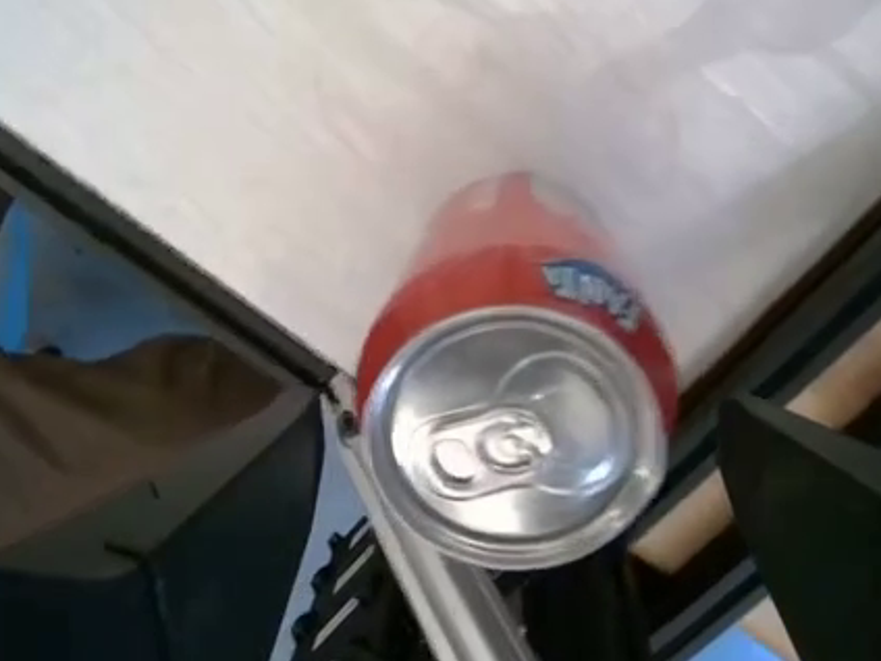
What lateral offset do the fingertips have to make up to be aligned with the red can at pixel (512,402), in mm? left 4
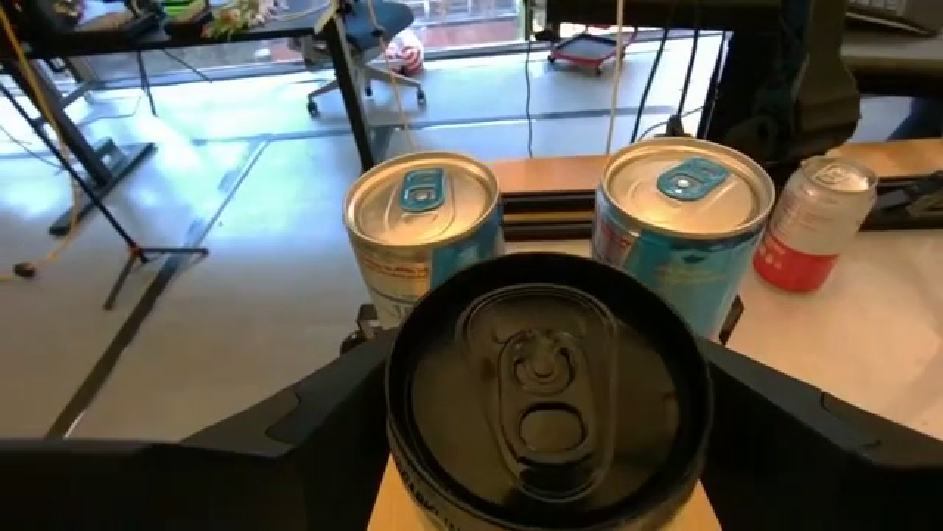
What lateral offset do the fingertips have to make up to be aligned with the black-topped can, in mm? right 2
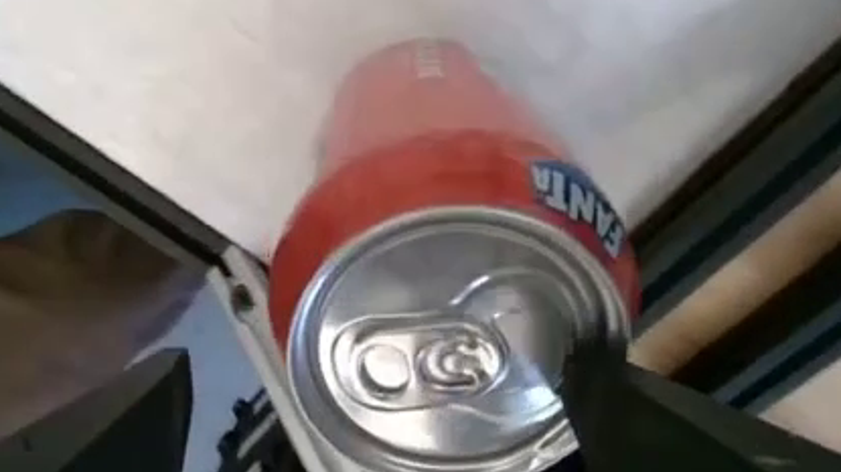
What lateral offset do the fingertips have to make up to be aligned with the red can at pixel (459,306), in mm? right 7
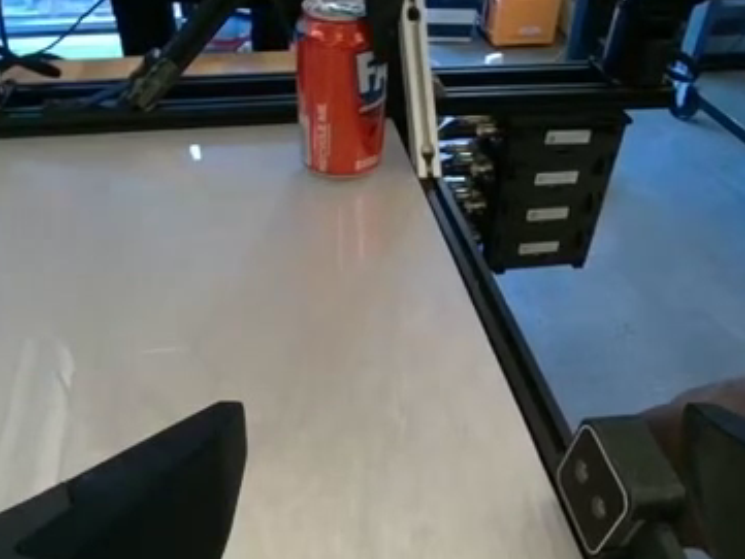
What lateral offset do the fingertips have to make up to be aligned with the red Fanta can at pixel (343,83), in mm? left 38
